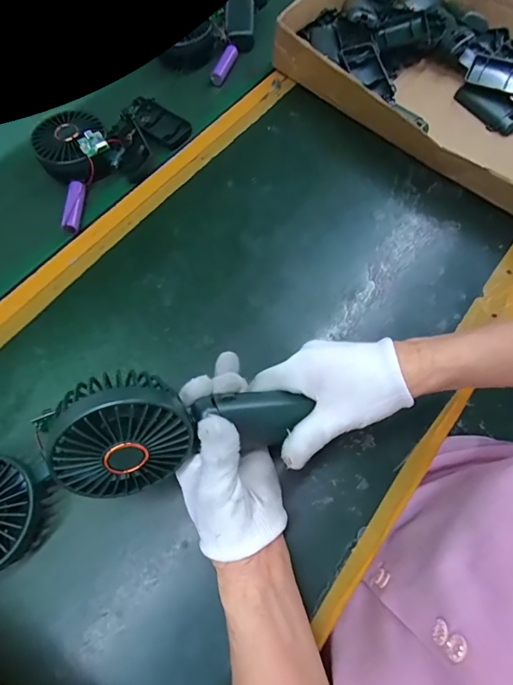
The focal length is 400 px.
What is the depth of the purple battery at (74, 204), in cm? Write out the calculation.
Edge pixels: (80, 181), (69, 234)
Actual size ~ 6.3 cm
Size in pixels = sqrt((80 - 69)**2 + (234 - 181)**2) = 54 px
Depth = focal length * actual size / size in pixels = 400 * 6.3 / 54 = 46.7 cm
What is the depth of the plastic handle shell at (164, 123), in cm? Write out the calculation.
Edge pixels: (131, 104), (186, 140)
Actual size ~ 8.7 cm
Size in pixels = sqrt((186 - 131)**2 + (140 - 104)**2) = 66 px
Depth = focal length * actual size / size in pixels = 400 * 8.7 / 66 = 52.7 cm
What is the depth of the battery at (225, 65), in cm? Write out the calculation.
Edge pixels: (235, 46), (213, 85)
Actual size ~ 6.4 cm
Size in pixels = sqrt((235 - 213)**2 + (85 - 46)**2) = 45 px
Depth = focal length * actual size / size in pixels = 400 * 6.4 / 45 = 56.9 cm
